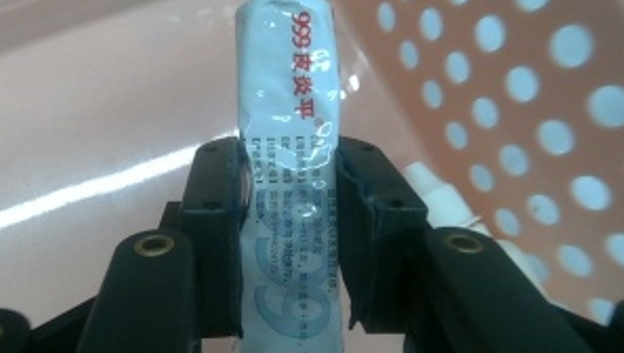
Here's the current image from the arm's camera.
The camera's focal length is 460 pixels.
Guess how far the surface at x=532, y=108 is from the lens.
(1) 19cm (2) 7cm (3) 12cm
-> 3
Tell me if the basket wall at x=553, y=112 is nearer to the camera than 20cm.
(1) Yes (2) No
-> 1
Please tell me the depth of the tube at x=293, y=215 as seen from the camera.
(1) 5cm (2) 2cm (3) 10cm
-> 3
